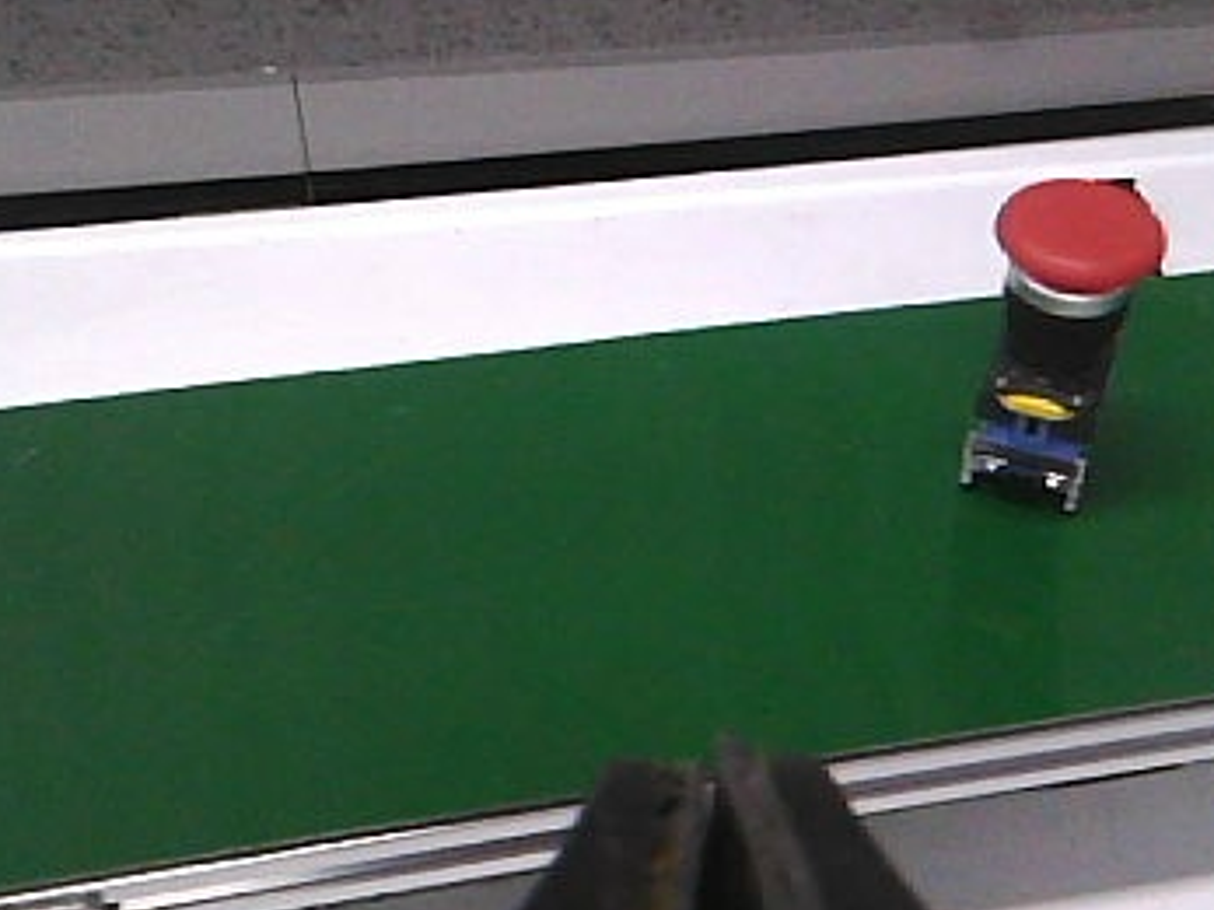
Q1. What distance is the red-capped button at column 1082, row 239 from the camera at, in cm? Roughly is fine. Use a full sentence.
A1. In this image, the depth of the red-capped button at column 1082, row 239 is roughly 37 centimetres.

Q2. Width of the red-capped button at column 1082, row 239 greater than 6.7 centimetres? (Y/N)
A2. N

